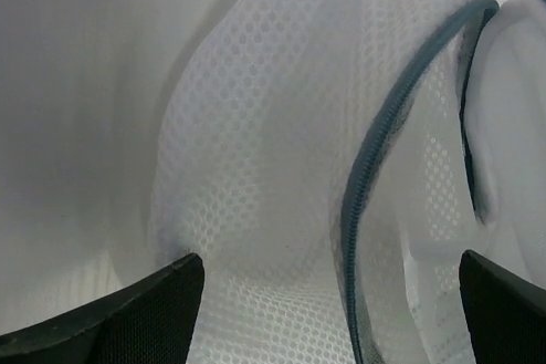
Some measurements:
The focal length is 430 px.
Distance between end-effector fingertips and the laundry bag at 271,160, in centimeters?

Approximately 3.9 centimeters.

